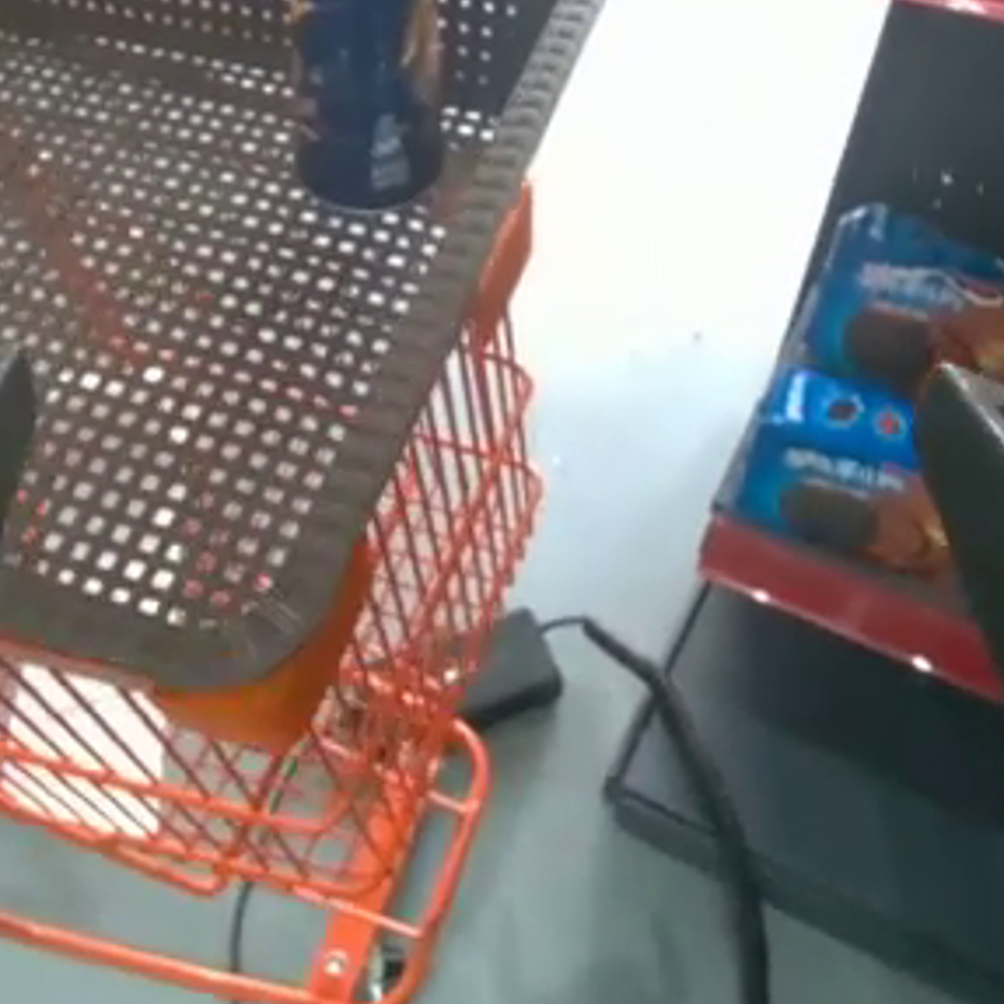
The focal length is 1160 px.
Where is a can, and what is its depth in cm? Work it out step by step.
Pixel: (376, 120)
Opposite edges: (288, 13), (435, 13)
Size in the image = 435 − 288 = 147 px
Physical size ≈ 5.1 cm
Distance from the camera = focal length × physical size ÷ size in the image = 1160 × 5.1 ÷ 147 = 40.2 cm
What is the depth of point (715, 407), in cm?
138.3
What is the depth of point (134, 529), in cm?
39.0
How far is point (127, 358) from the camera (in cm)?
43.8
